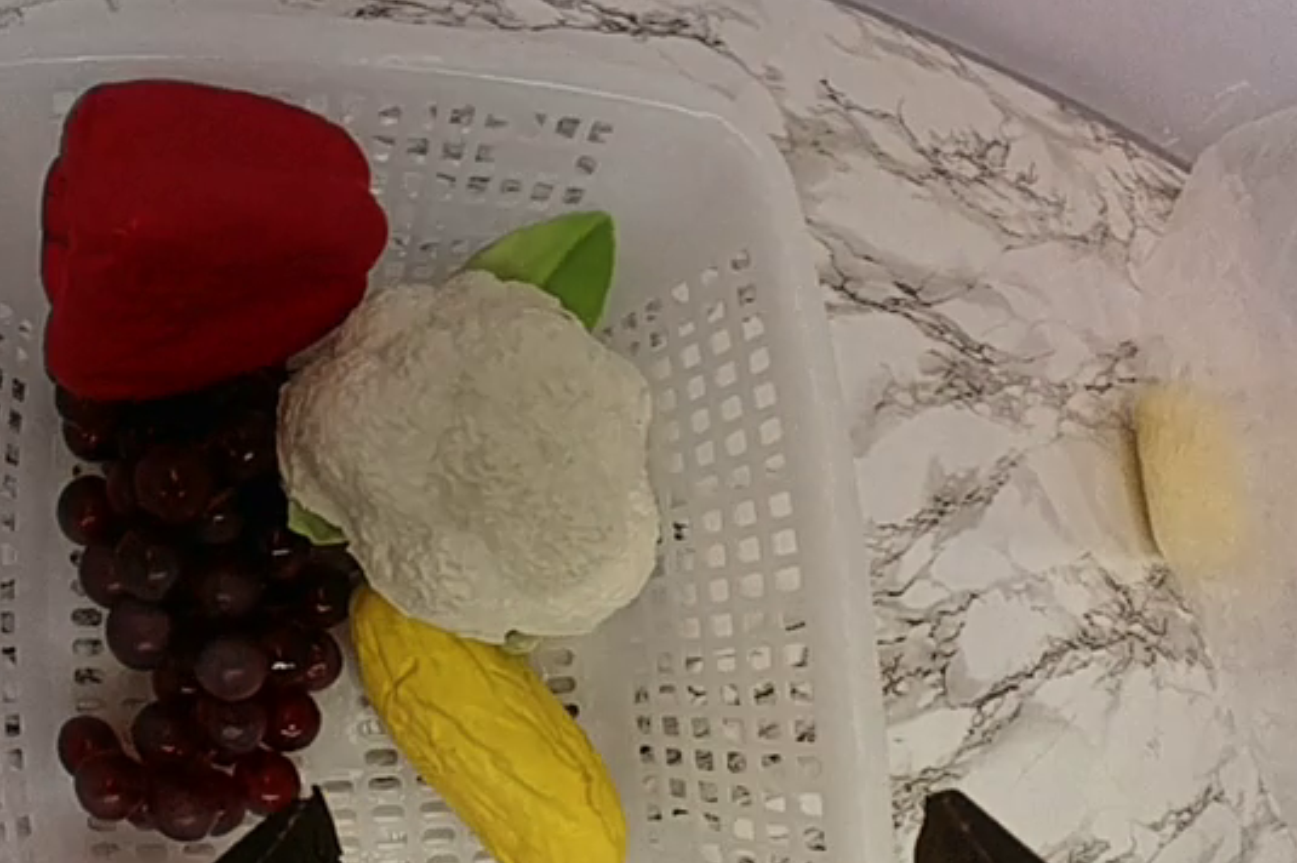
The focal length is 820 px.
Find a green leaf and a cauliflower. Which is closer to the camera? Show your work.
Green leaf: pixel (566, 253), depth ≈ 26.2 cm
Cauliflower: pixel (464, 430), depth ≈ 19.0 cm
Depths: 19.0 < 26.2
Closer to the camera: cauliflower
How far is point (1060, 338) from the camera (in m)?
0.429
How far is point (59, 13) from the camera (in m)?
0.264
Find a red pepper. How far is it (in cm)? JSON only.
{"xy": [209, 216], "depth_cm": 16.2}
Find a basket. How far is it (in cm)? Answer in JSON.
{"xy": [728, 696], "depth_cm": 22.6}
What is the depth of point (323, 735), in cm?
23.8
